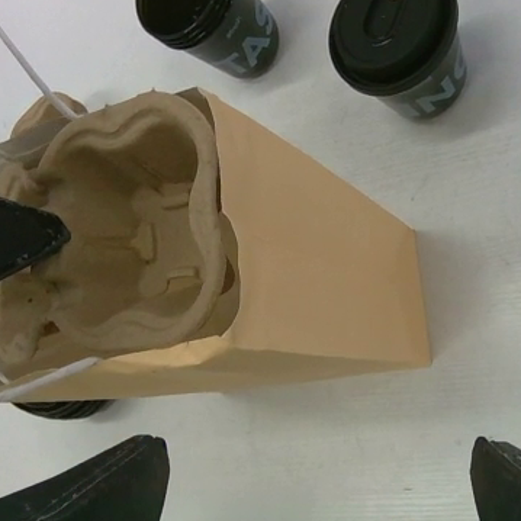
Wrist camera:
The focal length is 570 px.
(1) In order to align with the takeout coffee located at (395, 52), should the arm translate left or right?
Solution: right
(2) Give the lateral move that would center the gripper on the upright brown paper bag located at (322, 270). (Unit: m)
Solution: 0.005 right
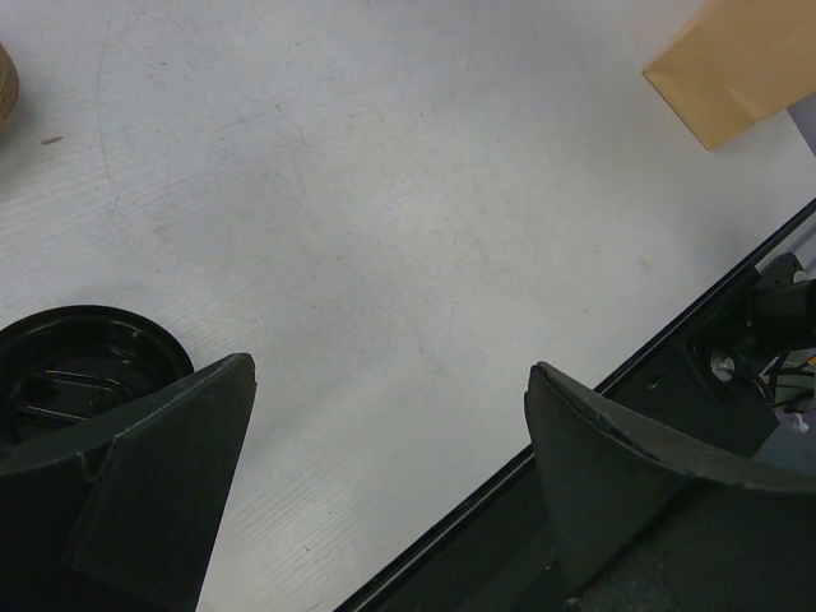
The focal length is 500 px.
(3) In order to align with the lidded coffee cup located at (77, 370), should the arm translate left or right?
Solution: left
